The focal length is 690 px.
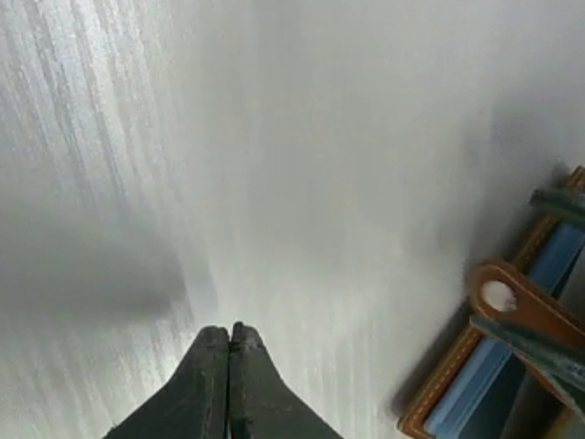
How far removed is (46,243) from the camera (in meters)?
0.124

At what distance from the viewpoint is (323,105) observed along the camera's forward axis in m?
0.156

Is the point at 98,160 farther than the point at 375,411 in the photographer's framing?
No

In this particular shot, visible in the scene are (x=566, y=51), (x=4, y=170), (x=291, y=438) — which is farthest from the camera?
(x=566, y=51)

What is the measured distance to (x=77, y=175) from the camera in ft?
0.405

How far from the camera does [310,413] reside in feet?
0.311

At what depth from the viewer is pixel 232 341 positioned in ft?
0.431

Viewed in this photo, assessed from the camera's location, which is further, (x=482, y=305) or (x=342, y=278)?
(x=482, y=305)

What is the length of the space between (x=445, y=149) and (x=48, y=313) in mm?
114

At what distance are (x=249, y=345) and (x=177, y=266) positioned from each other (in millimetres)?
29

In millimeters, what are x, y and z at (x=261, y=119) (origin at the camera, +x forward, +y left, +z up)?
(146, 7, 21)

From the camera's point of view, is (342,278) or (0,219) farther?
(342,278)

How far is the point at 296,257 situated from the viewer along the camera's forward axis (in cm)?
17.0

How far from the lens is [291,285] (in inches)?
6.79

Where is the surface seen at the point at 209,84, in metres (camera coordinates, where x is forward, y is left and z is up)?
(0.135, 0.016, 0.026)

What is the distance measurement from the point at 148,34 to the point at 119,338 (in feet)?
0.209

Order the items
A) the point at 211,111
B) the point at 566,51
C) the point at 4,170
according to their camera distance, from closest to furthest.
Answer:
the point at 4,170 → the point at 211,111 → the point at 566,51

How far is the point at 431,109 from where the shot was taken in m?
0.181

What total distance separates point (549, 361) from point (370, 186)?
6.4cm

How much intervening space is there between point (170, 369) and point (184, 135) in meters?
0.057

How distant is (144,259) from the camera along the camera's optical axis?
0.460 feet

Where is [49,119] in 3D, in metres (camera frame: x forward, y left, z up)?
(0.116, 0.042, 0.017)

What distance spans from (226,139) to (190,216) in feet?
0.059
